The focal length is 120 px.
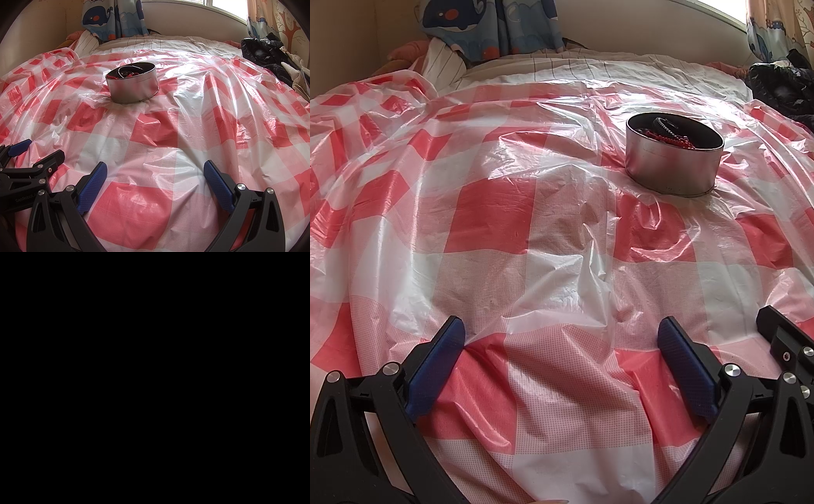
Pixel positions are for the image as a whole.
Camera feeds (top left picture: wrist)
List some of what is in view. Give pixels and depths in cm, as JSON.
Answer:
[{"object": "sheet", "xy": [193, 126], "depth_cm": 14.4}, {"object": "striped pillow", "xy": [87, 42], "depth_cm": 54.0}, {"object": "tin", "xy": [132, 86], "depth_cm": 18.1}]

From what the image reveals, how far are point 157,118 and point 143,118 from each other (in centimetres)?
2.1

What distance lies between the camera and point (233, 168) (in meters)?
0.095

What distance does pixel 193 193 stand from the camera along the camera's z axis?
8.4 cm

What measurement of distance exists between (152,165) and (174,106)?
0.313 ft

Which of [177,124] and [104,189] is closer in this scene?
[104,189]

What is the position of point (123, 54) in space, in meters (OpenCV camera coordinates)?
(-0.133, -0.313, 0.405)

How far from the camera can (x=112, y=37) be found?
0.677m

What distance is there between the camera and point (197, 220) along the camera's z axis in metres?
0.068

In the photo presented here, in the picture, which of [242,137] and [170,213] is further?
[242,137]

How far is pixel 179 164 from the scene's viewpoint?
4.23 inches

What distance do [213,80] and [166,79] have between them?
0.101 m

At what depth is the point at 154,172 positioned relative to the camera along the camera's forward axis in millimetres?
103

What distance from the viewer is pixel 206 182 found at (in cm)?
9.3

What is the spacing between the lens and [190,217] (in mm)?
70

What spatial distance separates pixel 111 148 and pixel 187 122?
9.7 centimetres

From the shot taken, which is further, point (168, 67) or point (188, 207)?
point (168, 67)

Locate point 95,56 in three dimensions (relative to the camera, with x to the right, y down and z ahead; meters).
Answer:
(-0.272, -0.335, 0.415)
